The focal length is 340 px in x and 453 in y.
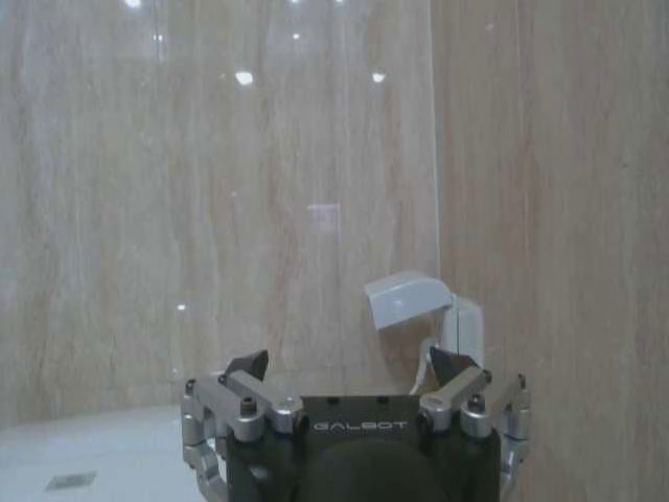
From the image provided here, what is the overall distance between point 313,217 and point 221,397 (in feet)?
1.47

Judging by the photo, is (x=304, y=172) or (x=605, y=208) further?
(x=304, y=172)

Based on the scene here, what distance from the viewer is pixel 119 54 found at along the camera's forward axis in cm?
56.7

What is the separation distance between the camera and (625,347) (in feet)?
0.83

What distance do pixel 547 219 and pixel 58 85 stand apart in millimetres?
735

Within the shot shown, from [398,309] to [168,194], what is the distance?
1.330ft

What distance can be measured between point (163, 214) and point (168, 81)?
17.0 cm

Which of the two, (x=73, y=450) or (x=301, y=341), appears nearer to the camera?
(x=73, y=450)

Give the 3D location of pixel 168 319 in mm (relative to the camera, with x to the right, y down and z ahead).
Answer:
(-278, 76, 553)

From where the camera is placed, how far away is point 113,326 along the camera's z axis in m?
0.54

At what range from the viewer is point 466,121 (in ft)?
1.69

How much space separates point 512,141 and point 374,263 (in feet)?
0.80

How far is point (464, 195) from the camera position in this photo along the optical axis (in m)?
0.53

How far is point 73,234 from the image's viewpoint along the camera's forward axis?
54.9 cm

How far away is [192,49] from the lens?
573 mm

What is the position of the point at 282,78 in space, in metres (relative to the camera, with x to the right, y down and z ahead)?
(-0.096, -0.227, 0.576)

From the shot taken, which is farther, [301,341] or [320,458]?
[301,341]

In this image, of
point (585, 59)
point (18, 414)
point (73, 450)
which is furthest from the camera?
point (18, 414)

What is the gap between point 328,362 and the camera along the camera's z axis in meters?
0.55

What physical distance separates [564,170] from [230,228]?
0.46 meters

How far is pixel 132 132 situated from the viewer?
0.56 meters

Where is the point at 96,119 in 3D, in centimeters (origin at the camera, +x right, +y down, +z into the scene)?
(-40.4, -17.2, 56.1)

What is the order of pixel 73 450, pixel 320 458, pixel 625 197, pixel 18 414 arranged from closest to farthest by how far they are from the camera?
pixel 320 458
pixel 625 197
pixel 73 450
pixel 18 414
